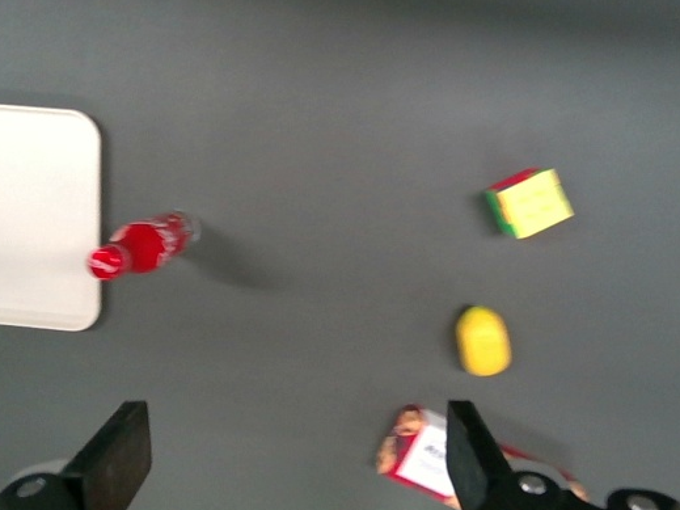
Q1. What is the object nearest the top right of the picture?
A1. a colourful toy cube

Q2. how about the coke bottle @ (142, 247), is it farther than 18 centimetres from the camera
A2. Yes.

Q3. How far away does pixel (273, 370) sit from the point where this was shot? Roughly is fine. Answer in a sentence.
A3. From where the picture was taken, pixel (273, 370) is about 63 centimetres away.

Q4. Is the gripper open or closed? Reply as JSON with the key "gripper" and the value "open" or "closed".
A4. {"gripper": "open"}

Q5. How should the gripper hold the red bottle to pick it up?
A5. gently, around its body

